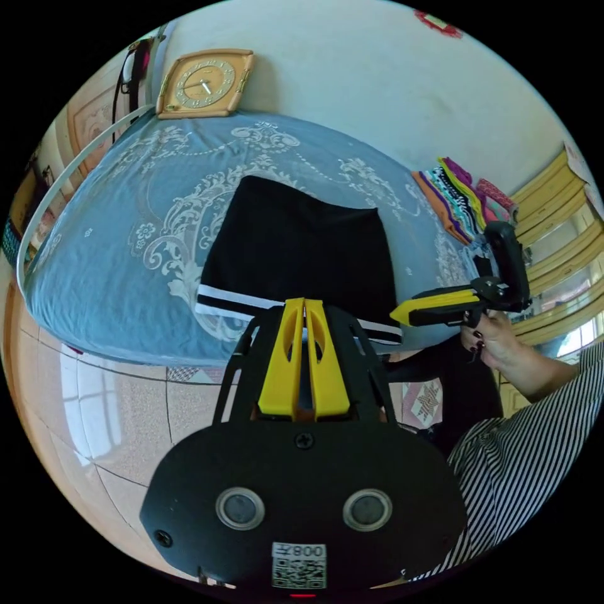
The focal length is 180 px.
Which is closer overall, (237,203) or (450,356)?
(237,203)

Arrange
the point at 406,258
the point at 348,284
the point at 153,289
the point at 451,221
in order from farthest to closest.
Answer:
the point at 451,221 > the point at 406,258 > the point at 348,284 > the point at 153,289

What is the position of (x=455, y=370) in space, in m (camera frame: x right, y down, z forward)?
(0.755, 0.314, 0.657)

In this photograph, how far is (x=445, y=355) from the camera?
760 millimetres

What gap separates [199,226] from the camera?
17.01 inches

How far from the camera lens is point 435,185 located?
1.045 meters

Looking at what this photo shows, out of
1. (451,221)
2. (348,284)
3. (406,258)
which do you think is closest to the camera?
(348,284)

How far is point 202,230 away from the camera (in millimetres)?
433

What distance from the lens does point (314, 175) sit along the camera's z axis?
2.217 feet

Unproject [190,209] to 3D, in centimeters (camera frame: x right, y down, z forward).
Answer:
(-35.7, -30.9, 43.8)

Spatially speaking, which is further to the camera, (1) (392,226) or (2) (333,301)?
(1) (392,226)

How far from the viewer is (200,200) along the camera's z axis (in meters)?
0.457

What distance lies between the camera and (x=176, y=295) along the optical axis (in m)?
0.362

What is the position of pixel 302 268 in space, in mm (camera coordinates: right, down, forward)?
(-3, -107, 469)

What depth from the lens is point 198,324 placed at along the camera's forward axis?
0.367m

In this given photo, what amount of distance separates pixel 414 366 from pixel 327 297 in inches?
35.61

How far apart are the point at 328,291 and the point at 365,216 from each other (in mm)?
390

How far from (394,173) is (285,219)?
1.216 m

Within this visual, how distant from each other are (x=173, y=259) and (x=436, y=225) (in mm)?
1539

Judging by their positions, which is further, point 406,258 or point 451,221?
point 451,221

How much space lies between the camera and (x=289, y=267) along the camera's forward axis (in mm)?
454

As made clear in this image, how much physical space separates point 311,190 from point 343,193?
0.166m

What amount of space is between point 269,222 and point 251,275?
0.182 meters
